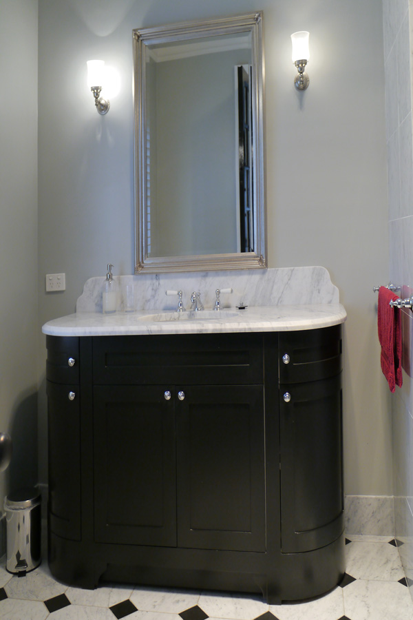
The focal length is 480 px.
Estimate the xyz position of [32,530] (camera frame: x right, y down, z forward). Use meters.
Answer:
(-0.69, 0.87, 1.89)

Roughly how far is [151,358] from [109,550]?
71 cm

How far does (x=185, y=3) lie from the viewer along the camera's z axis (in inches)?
87.4

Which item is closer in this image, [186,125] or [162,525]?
[162,525]

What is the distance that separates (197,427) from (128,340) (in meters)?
0.39

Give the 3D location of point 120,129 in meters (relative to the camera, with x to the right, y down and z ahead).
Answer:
(-0.41, -0.86, 2.27)

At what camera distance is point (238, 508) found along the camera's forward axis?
163 centimetres

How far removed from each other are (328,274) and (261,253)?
0.31 meters

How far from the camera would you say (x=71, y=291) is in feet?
7.63

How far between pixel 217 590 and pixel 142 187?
5.55 feet

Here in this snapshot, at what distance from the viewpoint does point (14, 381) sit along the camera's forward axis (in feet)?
7.01

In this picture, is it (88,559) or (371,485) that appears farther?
(371,485)

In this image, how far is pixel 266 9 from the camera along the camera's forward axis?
2145 millimetres

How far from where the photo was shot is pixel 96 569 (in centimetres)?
173

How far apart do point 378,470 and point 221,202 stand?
139cm

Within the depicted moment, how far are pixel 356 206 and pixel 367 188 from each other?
0.09m

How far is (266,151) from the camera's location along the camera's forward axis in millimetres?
2146

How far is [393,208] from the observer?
1.93 m

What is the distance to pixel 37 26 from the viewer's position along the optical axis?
233 cm

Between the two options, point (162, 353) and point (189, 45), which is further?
point (189, 45)

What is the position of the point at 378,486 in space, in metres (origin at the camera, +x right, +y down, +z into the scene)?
(0.76, 0.77, 2.10)
